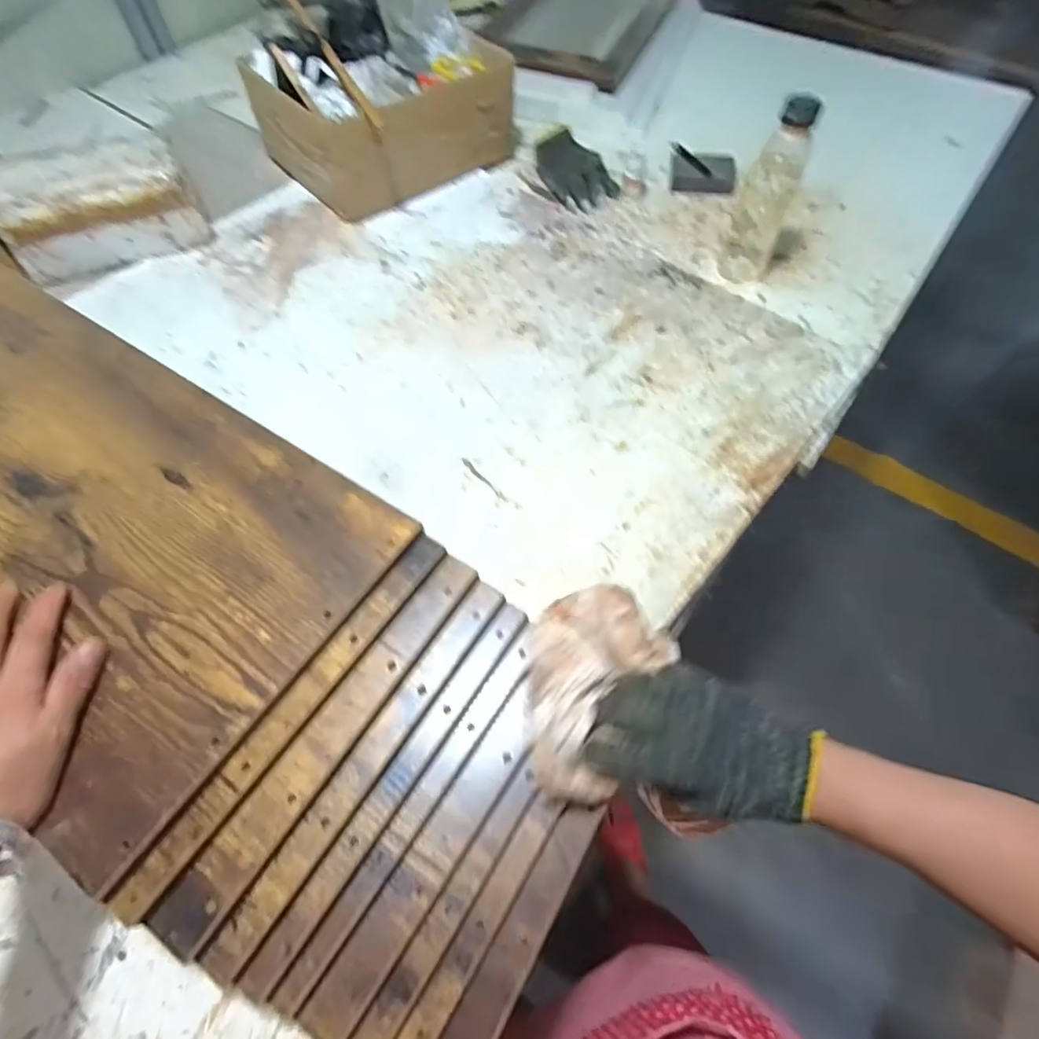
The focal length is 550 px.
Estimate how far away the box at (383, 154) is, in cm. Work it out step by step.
Endpoints: (263, 143), (514, 122)
Physical span ≈ 37.5 cm
Apparent span = √((514 - 263)² + (143 - 122)²) = 252 px
Depth = focal length · physical span / apparent span = 550 · 37.5 / 252 = 81.8 cm
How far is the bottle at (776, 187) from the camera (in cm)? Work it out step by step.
Endpoints: (806, 93), (733, 283)
Physical span ≈ 24.8 cm
Apparent span = √((806 - 733)² + (283 - 93)²) = 204 px
Depth = focal length · physical span / apparent span = 550 · 24.8 / 204 = 66.9 cm
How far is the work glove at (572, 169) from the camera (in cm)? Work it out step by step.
Endpoints: (548, 134), (596, 206)
Physical span ≈ 13.4 cm
Apparent span = √((596 - 548)² + (206 - 134)²) = 87 px
Depth = focal length · physical span / apparent span = 550 · 13.4 / 87 = 84.7 cm
